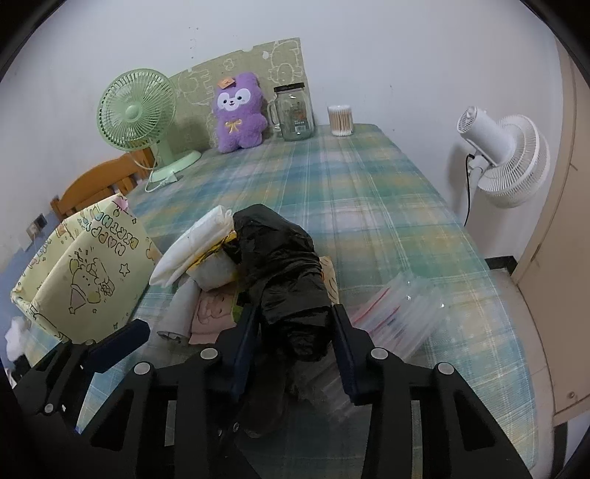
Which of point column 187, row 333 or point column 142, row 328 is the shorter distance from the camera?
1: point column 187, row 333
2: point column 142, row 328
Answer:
2
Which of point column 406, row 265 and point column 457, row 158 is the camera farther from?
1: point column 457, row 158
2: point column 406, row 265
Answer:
1
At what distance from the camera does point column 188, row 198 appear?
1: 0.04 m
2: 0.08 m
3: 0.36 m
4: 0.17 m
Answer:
3
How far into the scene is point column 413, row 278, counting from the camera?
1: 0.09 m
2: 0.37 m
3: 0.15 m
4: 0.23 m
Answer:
3
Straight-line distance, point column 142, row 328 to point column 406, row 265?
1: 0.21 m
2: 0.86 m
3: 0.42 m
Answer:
1
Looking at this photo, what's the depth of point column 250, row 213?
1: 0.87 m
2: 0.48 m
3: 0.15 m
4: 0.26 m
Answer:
3
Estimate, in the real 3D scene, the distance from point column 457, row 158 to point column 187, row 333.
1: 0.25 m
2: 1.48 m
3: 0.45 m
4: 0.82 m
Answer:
4
